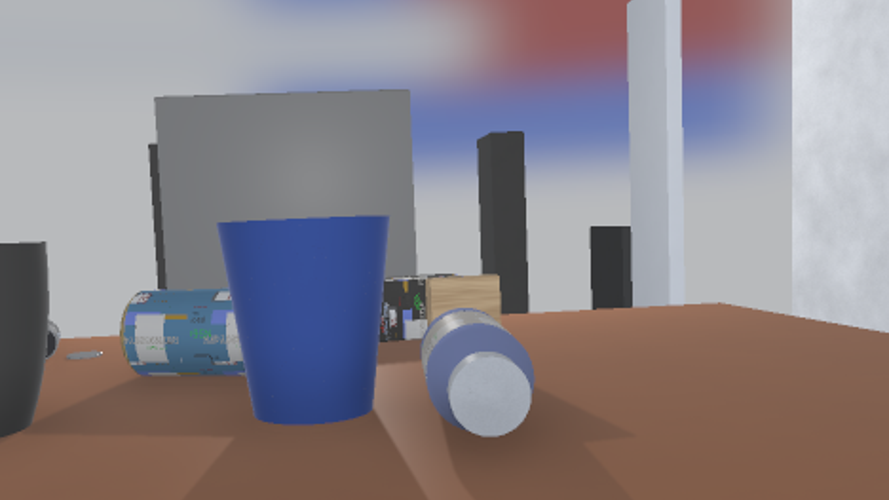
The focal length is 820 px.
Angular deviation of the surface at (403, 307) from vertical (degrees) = 0
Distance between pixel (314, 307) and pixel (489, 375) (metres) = 0.090
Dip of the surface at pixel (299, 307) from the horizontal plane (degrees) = 82
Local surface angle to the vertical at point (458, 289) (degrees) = 0
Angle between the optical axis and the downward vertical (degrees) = 88
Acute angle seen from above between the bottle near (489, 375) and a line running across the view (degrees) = 86
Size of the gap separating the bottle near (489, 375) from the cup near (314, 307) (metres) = 0.021
